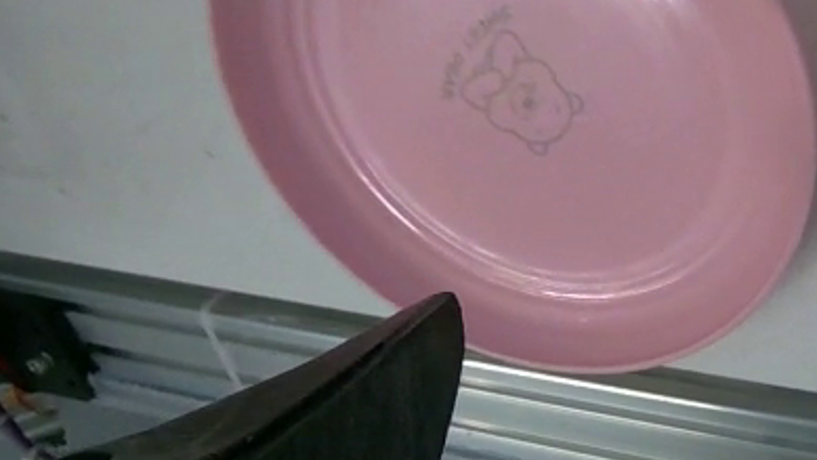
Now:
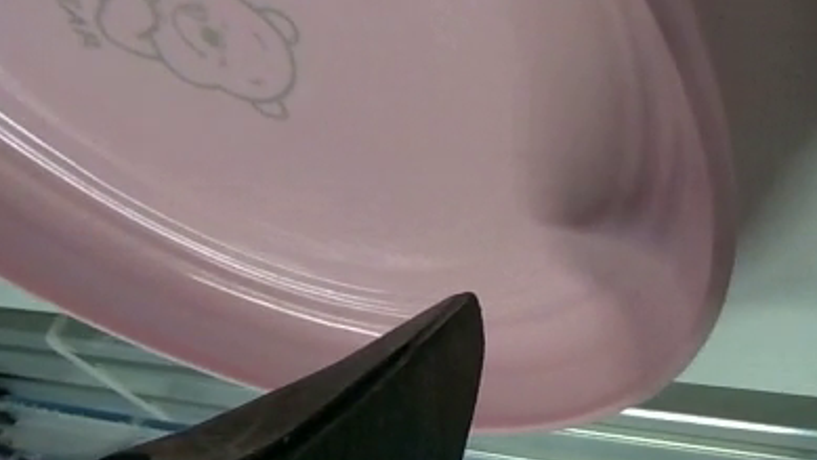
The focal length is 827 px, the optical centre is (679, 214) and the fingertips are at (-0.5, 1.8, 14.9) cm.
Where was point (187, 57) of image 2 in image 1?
[504, 112]
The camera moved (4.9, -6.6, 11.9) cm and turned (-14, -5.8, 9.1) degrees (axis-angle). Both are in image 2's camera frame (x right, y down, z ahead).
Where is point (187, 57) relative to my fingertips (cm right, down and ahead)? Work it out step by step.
Same point in image 1: (504, 112)
Lens distortion: small
With the camera's turn undone = (504, 112) rotated by (14, 5.8, -9.1) degrees = (551, -75)
Parallax in x = 551 - 187 = 364 px
Pixels from centre = 551 - 679 = -128 px
Depth = (focal length * move right - pixels from centre * move ahead) / parallax = (827 * 4.9 - (-128) * 11.9) / 364 = (4052.3 - (-1523.2)) / 364 = 5575.5 / 364 = 15.3 cm
Right of the camera = (x - centre x) * depth / focal length = (187 - 679) * 15.3 / 827 = -9.1 cm
Down from the camera = (y - centre y) * depth / focal length = (57 - 214) * 15.3 / 827 = -2.9 cm
From the fingertips = (right, down, depth) - fingertips = (-9.1, -2.9, 15.3) - (-0.5, 1.8, 14.9) = (-8.6, -4.7, 0.4) cm
Would closing now pinch that exact spot? no
